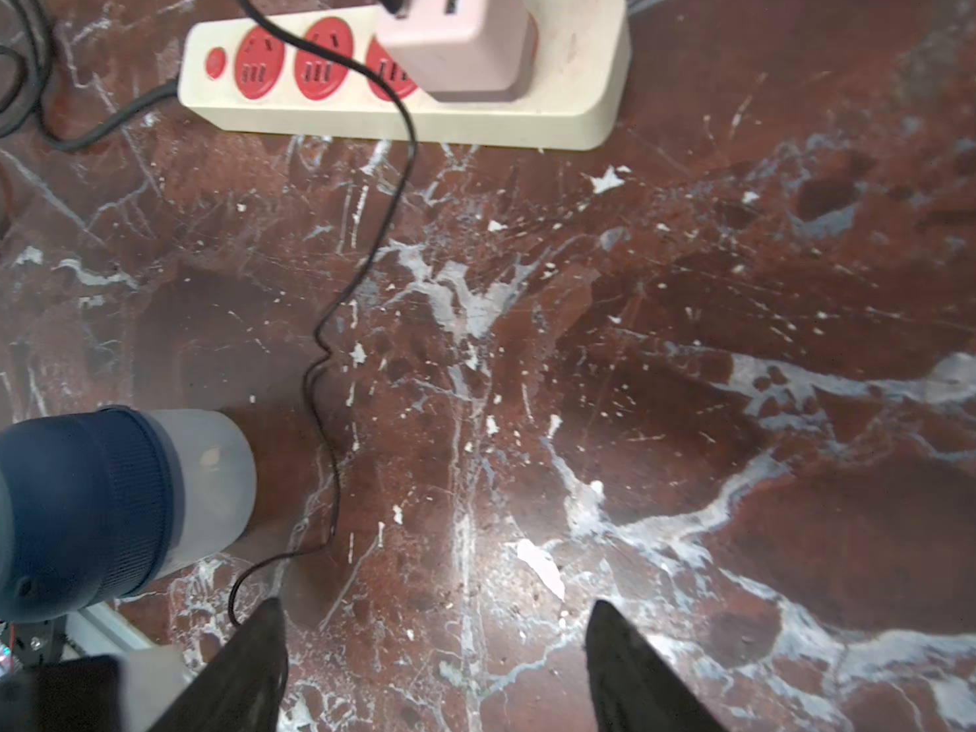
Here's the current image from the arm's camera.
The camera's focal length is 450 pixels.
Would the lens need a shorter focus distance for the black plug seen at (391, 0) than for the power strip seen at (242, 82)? yes
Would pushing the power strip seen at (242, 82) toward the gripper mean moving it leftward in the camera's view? no
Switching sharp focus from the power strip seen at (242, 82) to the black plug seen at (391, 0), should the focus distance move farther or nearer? nearer
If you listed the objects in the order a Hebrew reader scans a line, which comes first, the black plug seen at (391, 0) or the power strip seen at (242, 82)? the black plug
